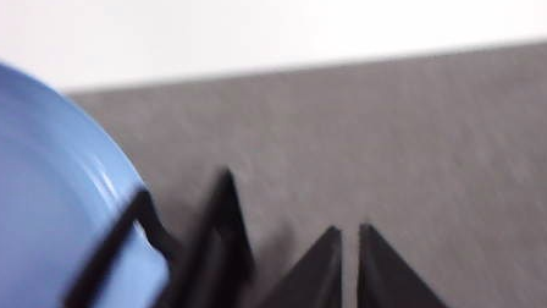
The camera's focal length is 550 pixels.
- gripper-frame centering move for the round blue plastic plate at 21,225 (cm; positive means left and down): (+18.4, +10.0)
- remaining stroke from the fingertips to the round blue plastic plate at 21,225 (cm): 16.3
